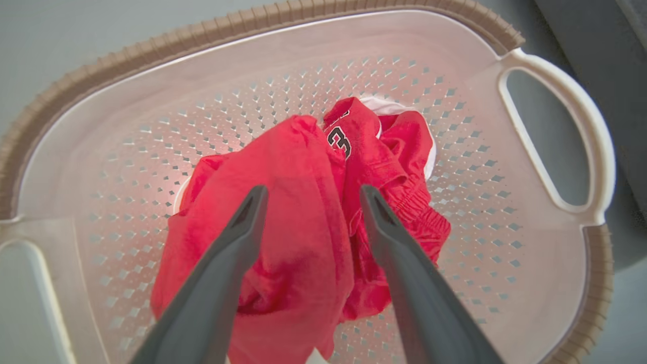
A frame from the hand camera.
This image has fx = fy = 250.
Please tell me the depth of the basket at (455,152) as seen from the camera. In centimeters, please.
It's about 20.3 cm away.
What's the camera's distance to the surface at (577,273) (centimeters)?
It's about 13.5 cm away.
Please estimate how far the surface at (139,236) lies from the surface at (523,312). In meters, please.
Somewhere around 0.275 m.
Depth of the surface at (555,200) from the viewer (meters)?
I'd say 0.146 m.
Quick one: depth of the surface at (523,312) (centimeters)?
It's 14.9 cm away.
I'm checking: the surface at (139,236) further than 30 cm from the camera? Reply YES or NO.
NO
